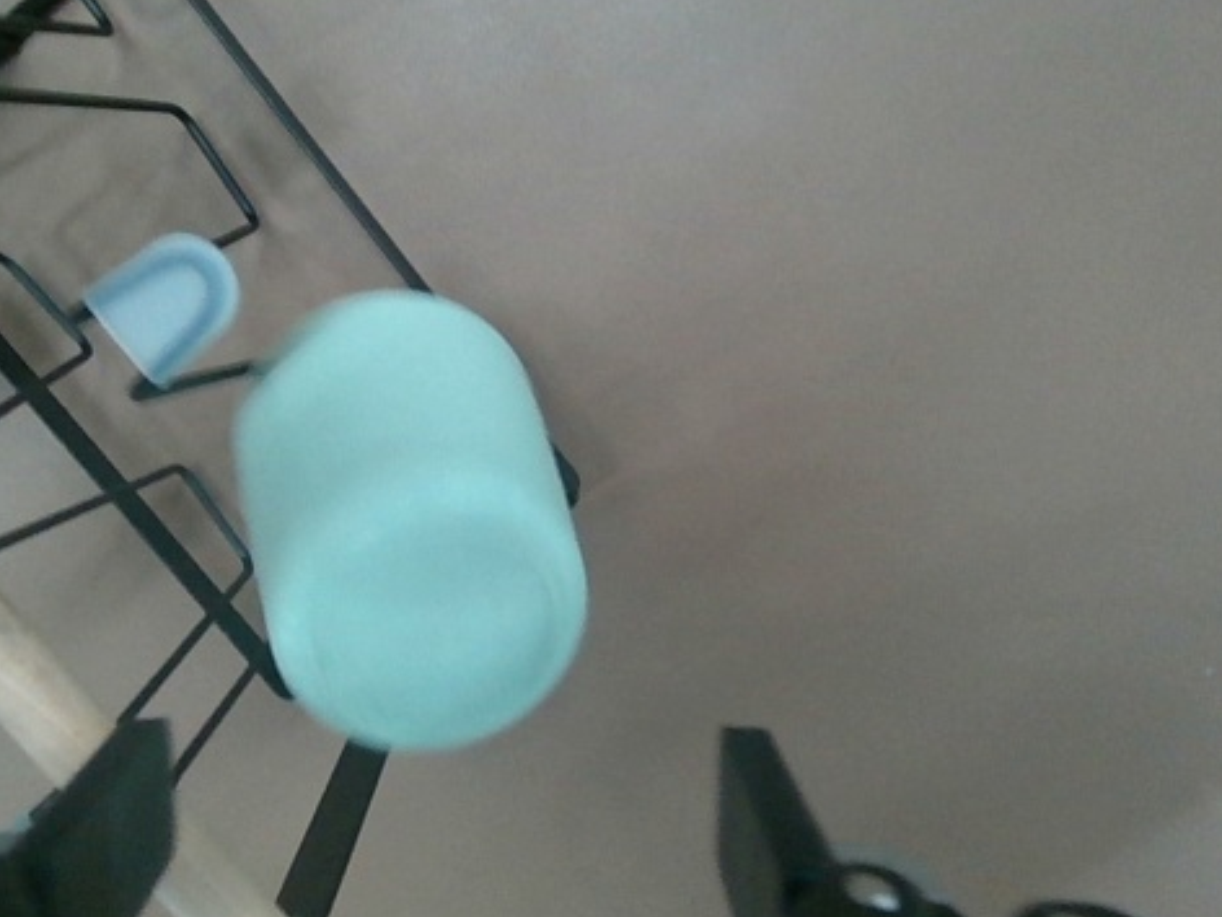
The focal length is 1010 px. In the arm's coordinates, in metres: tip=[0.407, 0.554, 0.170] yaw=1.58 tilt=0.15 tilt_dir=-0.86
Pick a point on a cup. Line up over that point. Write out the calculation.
Cup: pixel (415, 521)
Where the gripper would land: (476, 675)
Error right in the picture: about -0.010 m
Error up in the picture: about 0.031 m
Picture right, in the arm's axes = (cos(yaw), sin(yaw)) = (cos(1.58), sin(1.58)) = (-0.009, 1.000)
Picture up, in the arm's axes = (-sin(yaw), cos(yaw)) = (-1.000, -0.009)
Move = error right * picture right + error up * picture up = -0.010 * (-0.009, 1.000) + 0.031 * (-1.000, -0.009) = (-0.031, -0.010) m
Goal = tip + move = (0.407, 0.554) + (-0.031, -0.010) = (0.376, 0.544) m
Length of the move = sqrt((-0.031)^2 + (-0.010)^2) = 0.033 m
Lined up before moving (within 0.02 m)? 0.033 >= 0.02, so no
